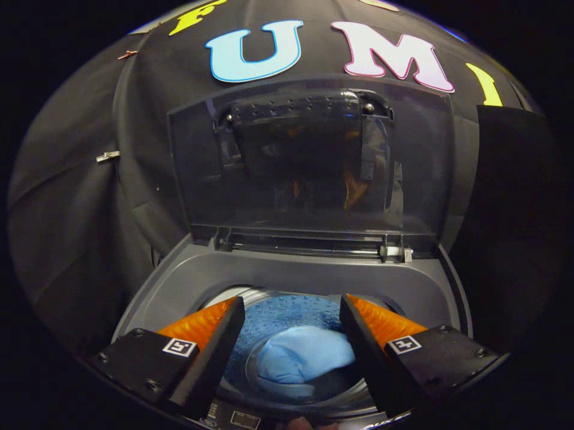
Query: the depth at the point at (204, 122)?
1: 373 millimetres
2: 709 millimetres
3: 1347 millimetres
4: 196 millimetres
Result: 4
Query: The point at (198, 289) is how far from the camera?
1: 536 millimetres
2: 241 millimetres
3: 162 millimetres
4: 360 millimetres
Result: 2
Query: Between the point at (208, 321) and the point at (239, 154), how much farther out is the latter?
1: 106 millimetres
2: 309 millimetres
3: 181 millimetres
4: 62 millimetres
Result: 1
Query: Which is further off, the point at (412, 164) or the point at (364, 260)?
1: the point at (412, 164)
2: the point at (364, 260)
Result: 2
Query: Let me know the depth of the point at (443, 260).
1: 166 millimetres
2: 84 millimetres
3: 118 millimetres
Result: 1
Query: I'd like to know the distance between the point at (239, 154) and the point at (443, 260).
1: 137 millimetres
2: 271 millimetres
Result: 2
